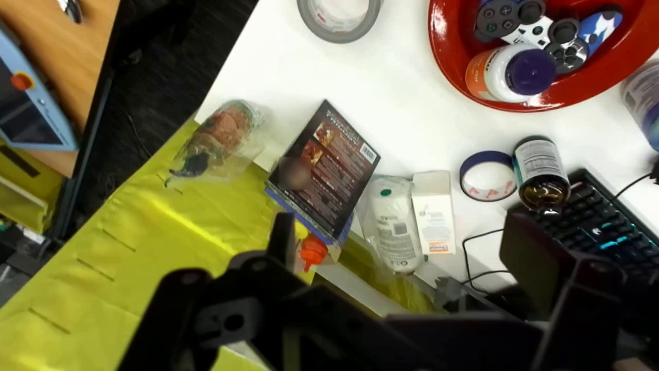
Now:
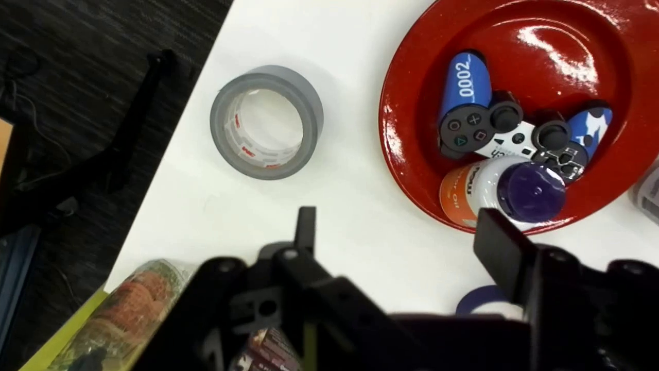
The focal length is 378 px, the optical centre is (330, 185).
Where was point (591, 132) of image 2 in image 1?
[598, 31]
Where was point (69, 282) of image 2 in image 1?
[134, 124]
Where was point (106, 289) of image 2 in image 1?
[197, 118]
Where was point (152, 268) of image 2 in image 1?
[235, 105]
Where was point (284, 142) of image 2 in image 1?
[350, 13]
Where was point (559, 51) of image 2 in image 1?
out of view
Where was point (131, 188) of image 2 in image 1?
[189, 43]
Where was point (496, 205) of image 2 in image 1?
[503, 81]
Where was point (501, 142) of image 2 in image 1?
[523, 32]
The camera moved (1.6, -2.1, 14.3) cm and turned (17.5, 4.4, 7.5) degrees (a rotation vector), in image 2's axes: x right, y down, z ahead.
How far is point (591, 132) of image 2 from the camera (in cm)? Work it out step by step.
Match in image 1: (598, 31)
Lens distortion: small
Without the rotation = (598, 31) rotated by (-17.5, -4.4, -7.5) degrees = (525, 131)
Shift in x = 525 - 591 = -66 px
Pixels from centre = 525 - 330 = 195 px
Depth = (focal length × move right - pixels from centre × move ahead) / shift = (378 × 1.6 - 195 × 14.3) / (-66) = (604.8 - 2788.5) / (-66) = -2183.7 / (-66) = 33.1 cm
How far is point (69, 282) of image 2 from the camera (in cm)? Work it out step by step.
Match in image 1: (134, 124)
Lens distortion: small
Without the rotation = (134, 124) rotated by (-17.5, -4.4, -7.5) degrees = (95, 270)
Shift in x = 95 - 69 = 26 px
Pixels from centre = 95 - 330 = -235 px
Depth = (focal length × move right - pixels from centre × move ahead) / shift = (378 × 1.6 - (-235) × 14.3) / 26 = (604.8 - (-3360.5)) / 26 = 3965.3 / 26 = 152.5 cm
